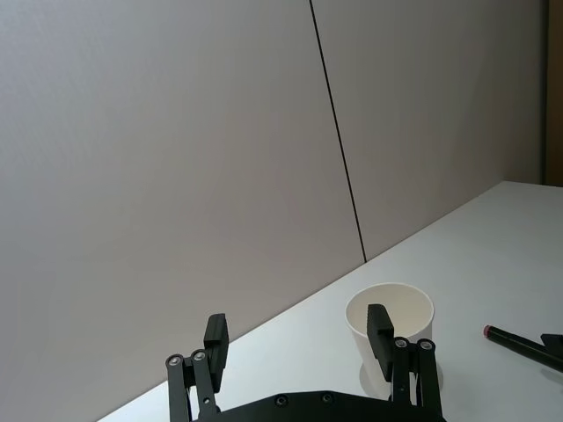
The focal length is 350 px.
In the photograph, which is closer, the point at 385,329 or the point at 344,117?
the point at 385,329

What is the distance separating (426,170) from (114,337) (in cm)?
59.2

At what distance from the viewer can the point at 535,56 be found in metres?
0.746

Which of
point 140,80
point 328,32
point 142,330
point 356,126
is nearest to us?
point 140,80

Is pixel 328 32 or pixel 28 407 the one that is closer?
pixel 28 407

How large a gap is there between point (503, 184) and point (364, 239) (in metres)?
0.396

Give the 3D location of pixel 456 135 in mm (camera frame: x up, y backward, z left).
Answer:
(139, -685, -346)

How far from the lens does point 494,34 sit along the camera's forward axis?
675mm

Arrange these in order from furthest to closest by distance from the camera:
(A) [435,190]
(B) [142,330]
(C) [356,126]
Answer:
(A) [435,190] > (C) [356,126] > (B) [142,330]

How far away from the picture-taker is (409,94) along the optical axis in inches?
23.96

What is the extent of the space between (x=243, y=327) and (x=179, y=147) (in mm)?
292

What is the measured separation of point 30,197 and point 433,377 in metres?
0.423

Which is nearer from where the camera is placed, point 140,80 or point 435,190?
point 140,80

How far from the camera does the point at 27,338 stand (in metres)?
0.404

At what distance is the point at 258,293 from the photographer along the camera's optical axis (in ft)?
1.787

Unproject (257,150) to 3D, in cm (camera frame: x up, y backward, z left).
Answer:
(7.9, -49.8, 3.7)

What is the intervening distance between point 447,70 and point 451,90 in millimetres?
38

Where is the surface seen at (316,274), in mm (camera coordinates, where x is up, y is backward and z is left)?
(-118, -592, -57)

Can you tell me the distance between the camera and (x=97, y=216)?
0.417 m

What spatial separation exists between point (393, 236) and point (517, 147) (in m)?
0.397

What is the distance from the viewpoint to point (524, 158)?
0.805 metres

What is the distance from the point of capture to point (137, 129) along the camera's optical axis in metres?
0.420

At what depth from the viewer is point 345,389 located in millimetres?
409
